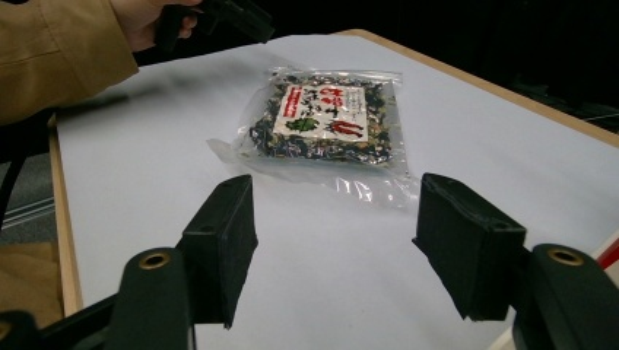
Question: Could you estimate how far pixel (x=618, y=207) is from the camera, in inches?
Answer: 11.0 inches

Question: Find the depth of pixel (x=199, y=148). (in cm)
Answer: 34.0 centimeters

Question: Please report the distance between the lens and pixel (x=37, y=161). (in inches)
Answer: 52.8 inches

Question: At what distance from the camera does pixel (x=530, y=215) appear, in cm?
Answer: 27.1 centimeters

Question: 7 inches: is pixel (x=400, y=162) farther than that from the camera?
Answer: yes

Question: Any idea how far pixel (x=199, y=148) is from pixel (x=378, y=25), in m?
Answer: 1.411 meters

